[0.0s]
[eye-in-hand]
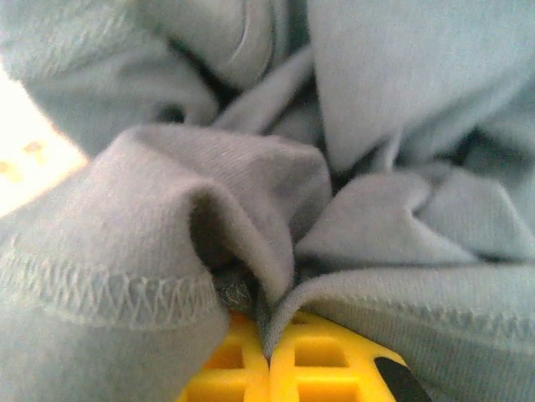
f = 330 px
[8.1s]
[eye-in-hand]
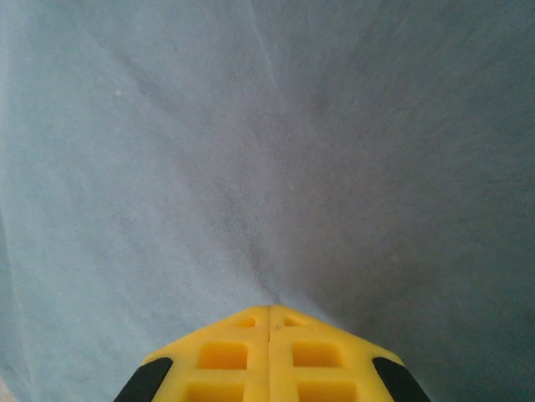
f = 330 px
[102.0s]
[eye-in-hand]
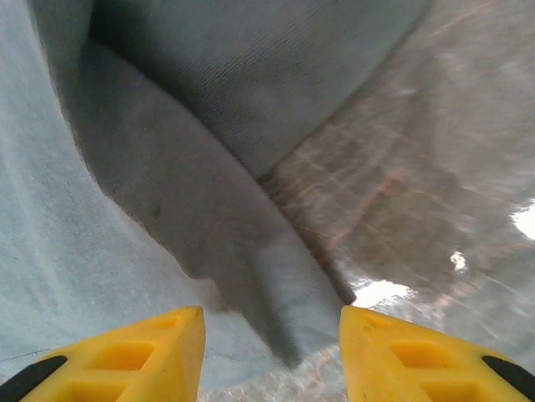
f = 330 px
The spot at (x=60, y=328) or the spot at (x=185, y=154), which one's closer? The spot at (x=185, y=154) is the nearer one.
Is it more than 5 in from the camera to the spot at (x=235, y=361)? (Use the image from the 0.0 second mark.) Nope
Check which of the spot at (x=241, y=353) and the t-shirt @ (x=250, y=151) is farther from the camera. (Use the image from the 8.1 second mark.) It would be the t-shirt @ (x=250, y=151).
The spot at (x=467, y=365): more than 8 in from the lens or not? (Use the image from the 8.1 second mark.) Nope
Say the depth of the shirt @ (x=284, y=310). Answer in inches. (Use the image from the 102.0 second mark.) I'd estimate 4.5 in.
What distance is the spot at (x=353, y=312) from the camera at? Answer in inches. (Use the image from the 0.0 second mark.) Its depth is about 2.8 in.
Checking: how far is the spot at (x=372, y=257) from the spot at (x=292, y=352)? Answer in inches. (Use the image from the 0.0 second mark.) That's roughly 1.0 in.
